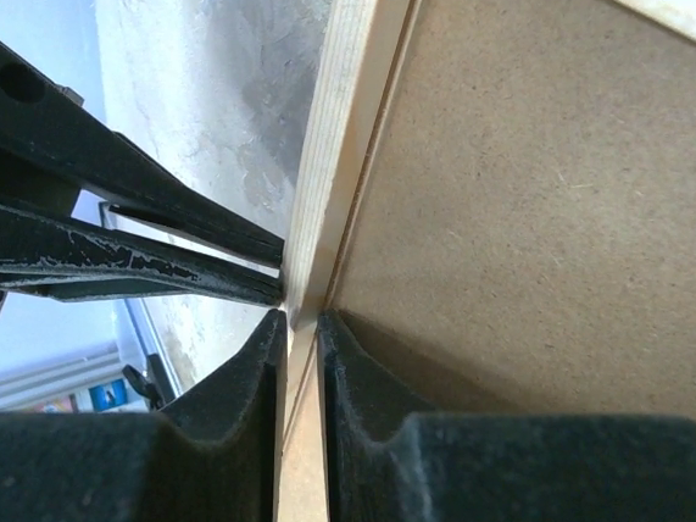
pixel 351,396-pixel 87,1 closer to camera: pixel 351,396
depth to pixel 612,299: 79 millimetres
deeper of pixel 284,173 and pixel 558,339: pixel 284,173
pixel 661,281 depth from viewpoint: 73 millimetres
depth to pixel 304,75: 154 millimetres
